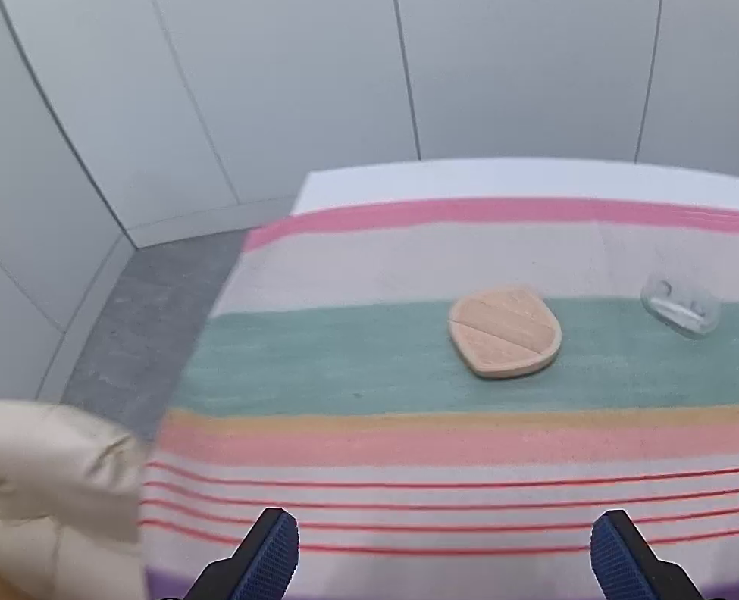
The spot at pixel (115,495) lies at roughly 23.6 cm from the camera.
Relative to the camera, the spot at pixel (468,98) sits at a depth of 85.0 cm.
Seen from the camera, the spot at pixel (260,454) lies at a depth of 26.5 cm.
The extra depth of the spot at pixel (174,261) over the spot at pixel (389,345) is 91.9 cm.
Measured point to point, the spot at pixel (115,495) and the spot at pixel (174,261) are 107.6 cm apart.
